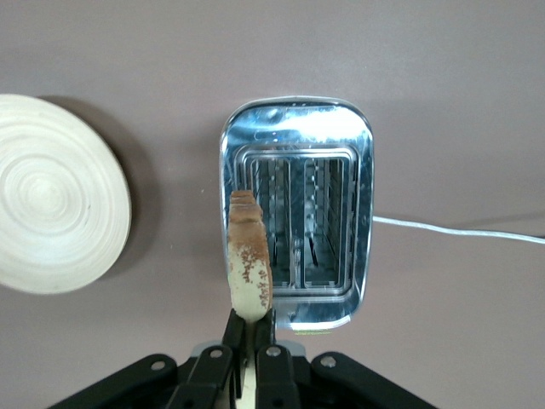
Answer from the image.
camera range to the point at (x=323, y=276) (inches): 14.9
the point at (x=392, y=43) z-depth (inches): 17.7
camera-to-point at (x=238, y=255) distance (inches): 5.8
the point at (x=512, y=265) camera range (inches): 21.1
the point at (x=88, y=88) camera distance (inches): 18.7
